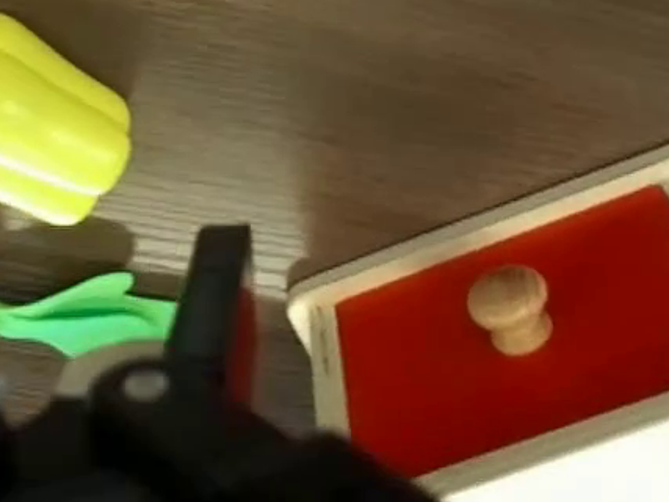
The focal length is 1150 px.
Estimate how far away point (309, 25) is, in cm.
34.6
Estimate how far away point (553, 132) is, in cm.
37.2
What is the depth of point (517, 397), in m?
0.312
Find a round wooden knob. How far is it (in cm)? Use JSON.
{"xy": [505, 297], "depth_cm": 31.3}
